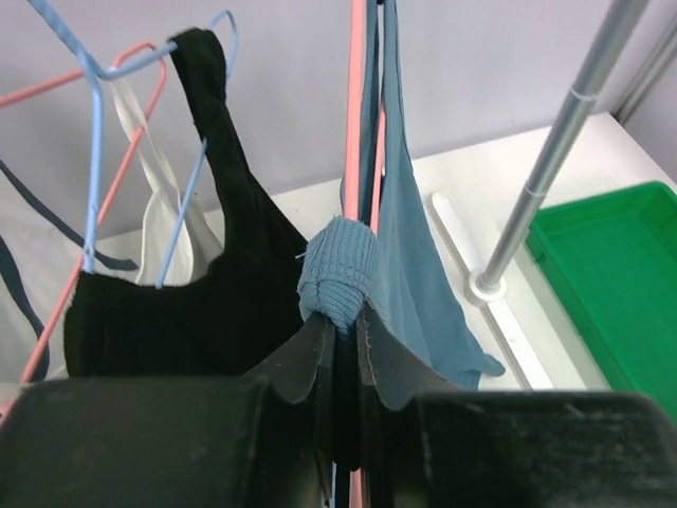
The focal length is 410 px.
From where the picture was taken, pixel 115,124 is about 0.551 metres away.
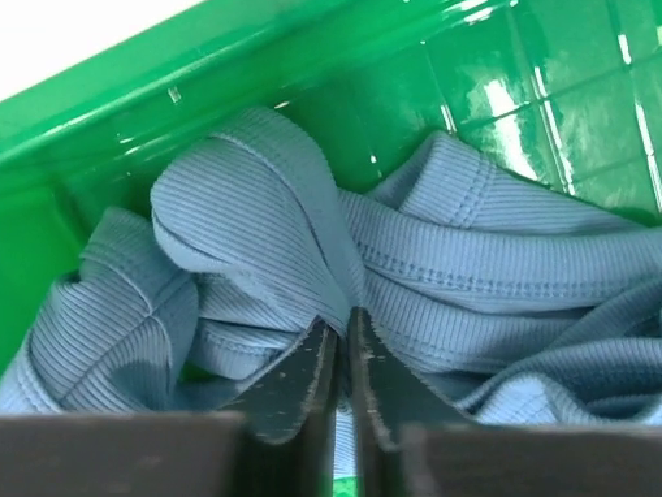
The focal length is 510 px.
From where the picture was taken, pixel 176,11 is about 0.152 metres away.
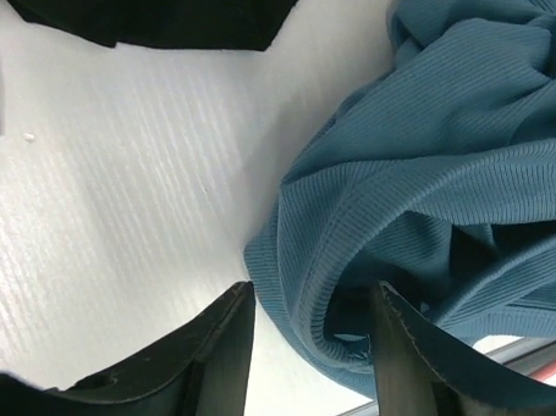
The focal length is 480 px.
From where the picture was taken, pixel 165,79 is about 0.190 metres away.
